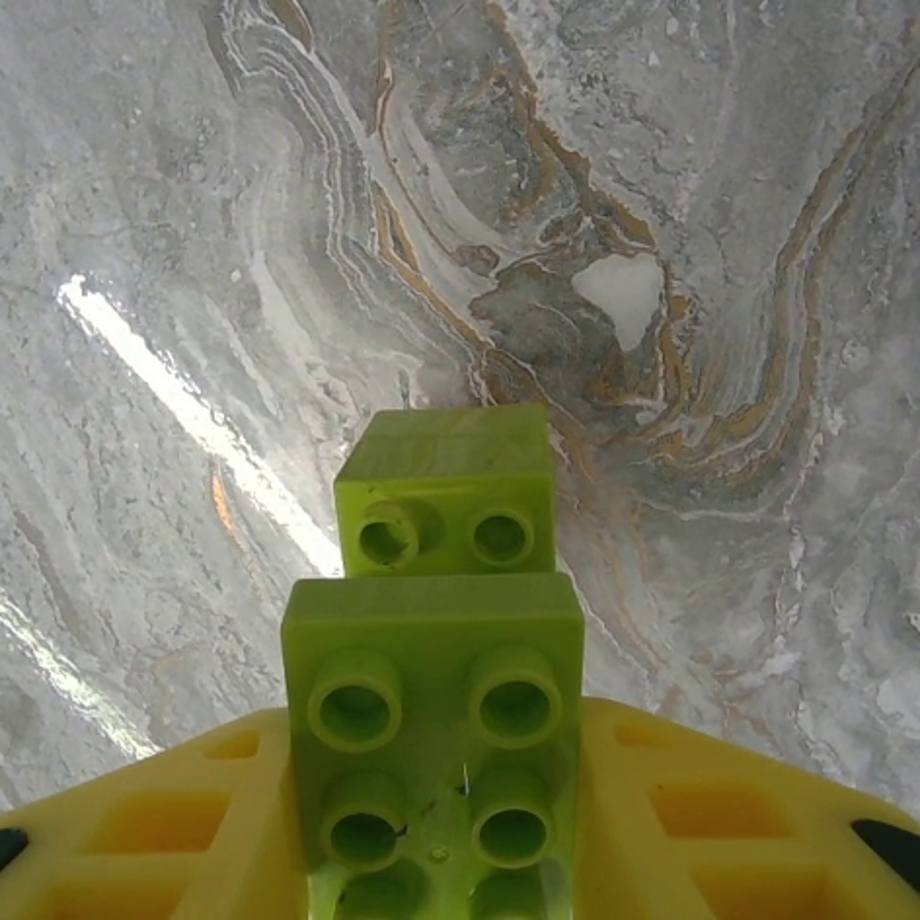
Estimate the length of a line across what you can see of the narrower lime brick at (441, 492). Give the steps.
True span ≈ 2.9 cm
Endpoints: (334, 495), (554, 489)
Apparent span = sqrt((554 - 334)^2 + (495 - 489)^2) = 220 px
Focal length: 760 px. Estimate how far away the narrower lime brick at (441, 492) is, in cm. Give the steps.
Depth = focal length * true span / apparent span = 760 * 2.9 / 220 = 10.0 cm
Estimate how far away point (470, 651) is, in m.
0.08
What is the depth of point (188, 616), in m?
0.21
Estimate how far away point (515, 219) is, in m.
0.17
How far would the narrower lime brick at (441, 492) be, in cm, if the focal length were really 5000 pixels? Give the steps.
Depth = focal length * true span / apparent span = 5000 * 2.9 / 220 = 65.9 cm
